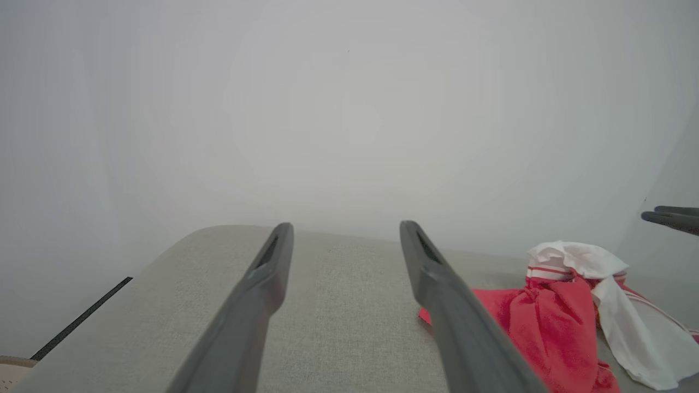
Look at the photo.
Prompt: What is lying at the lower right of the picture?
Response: It is a crumpled red and white piece of cloth that looks like a garment.

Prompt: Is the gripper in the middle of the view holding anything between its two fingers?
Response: No, its fingers are open with nothing held between them.

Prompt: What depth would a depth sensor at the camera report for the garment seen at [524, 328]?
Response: Approximately 25.4 centimetres.

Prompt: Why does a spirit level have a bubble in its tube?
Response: The bubble rises to the highest point of the tube, so it sits in the centre when the surface is level.

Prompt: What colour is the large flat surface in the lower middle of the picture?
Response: It is grey.

